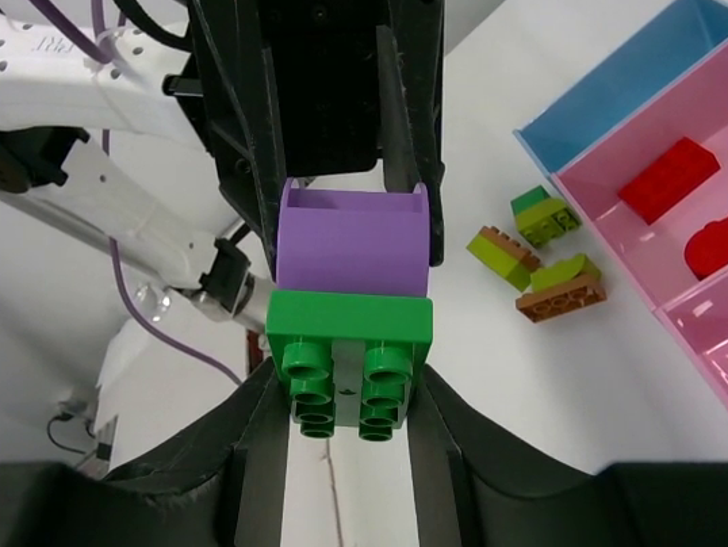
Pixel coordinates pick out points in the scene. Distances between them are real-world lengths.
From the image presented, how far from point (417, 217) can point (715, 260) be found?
1.043ft

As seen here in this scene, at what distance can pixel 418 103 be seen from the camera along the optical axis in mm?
150

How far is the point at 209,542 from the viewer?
6.2cm

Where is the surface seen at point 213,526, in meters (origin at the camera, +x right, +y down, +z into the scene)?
(-0.019, 0.031, 0.064)

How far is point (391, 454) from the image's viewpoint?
0.499 meters

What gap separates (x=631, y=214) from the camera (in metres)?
0.442

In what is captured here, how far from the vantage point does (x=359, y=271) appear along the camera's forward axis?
109 mm

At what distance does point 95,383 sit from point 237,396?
1.390m

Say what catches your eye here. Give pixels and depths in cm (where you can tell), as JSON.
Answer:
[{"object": "wide pink tray", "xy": [612, 238]}, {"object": "red brick", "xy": [670, 178], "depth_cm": 41.1}, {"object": "light blue tray", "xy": [646, 81], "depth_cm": 46.8}]

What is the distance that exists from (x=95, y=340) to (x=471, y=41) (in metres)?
1.023

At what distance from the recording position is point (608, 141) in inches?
16.19

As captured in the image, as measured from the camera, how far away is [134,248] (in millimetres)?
543

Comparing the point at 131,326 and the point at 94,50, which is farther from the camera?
the point at 131,326

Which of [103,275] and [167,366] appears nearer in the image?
[167,366]

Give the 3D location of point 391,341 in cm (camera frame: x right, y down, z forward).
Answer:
(0.5, 1.3, 9.9)

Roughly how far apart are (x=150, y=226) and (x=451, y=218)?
31.8 cm

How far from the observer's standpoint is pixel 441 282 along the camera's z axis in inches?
22.08

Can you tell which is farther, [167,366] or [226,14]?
[167,366]
